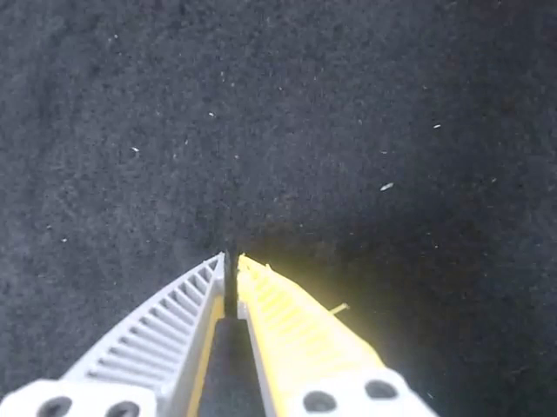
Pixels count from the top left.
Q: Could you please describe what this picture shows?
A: The picture shows two ribbed gripper fingers, one greyish white and one brightly lit in yellow, above a dark surface scattered with small pale specks.
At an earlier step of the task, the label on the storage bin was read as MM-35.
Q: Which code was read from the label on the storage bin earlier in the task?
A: MM-35
Q: Let me know the depth of the bare black table cloth near (348, 103). (Unit: centimetres)
A: 14.4 cm
Q: What's the range from the camera to the spot at pixel (533, 257) (centimetres)?
A: 13.6 cm
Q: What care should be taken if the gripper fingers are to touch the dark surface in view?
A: The fingers should be lowered slowly and pressed only lightly, so that their tips do not bend or drag on the surface.
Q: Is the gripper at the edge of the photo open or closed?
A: The gripper is closed or very nearly closed, as its two finger tips are almost touching.
Q: What's the length of the vector from the spot at pixel (338, 25) to the spot at pixel (533, 257) (centimetres)?
A: 10.7 cm
Q: what's the real distance the bare black table cloth near (348, 103) to the spot at pixel (90, 299)
(Unit: centimetres)
A: 11.7 cm
